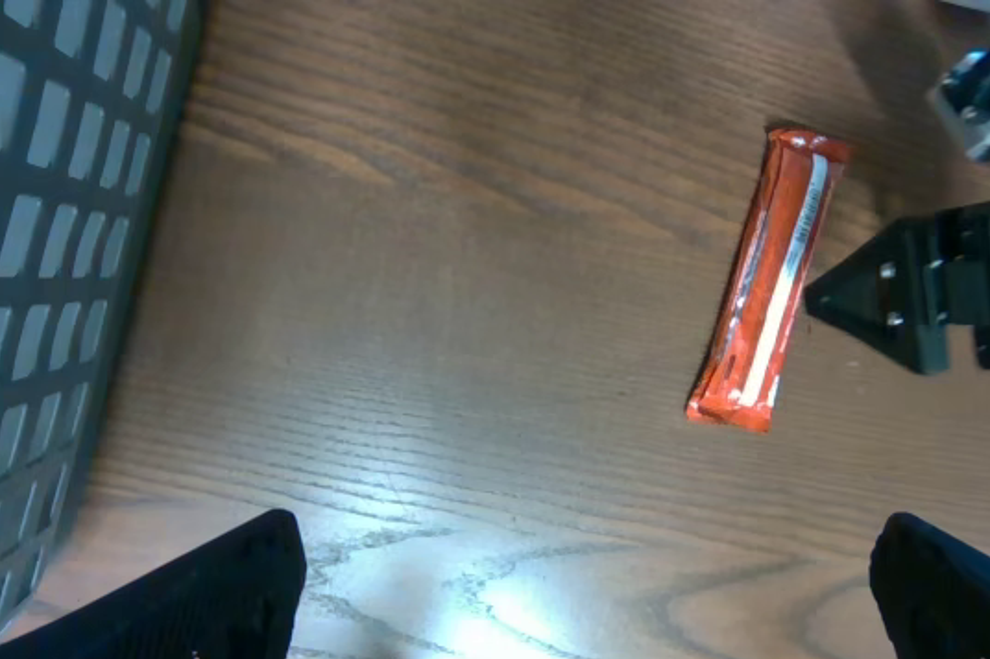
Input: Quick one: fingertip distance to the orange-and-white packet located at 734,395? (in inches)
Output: 10.6 in
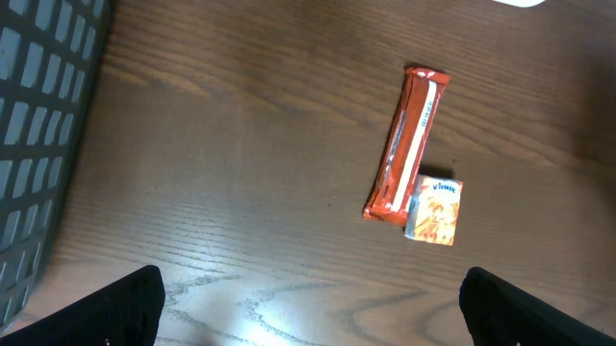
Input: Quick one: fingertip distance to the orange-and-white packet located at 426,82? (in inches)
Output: 12.3 in
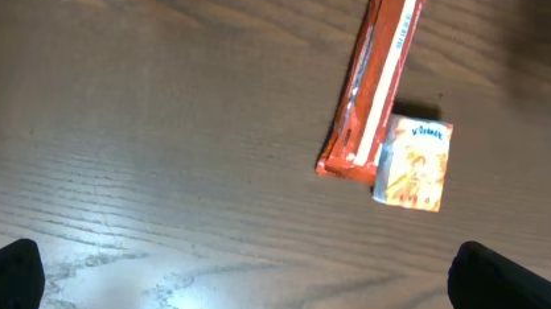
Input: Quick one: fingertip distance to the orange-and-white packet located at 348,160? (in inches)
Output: 10.6 in
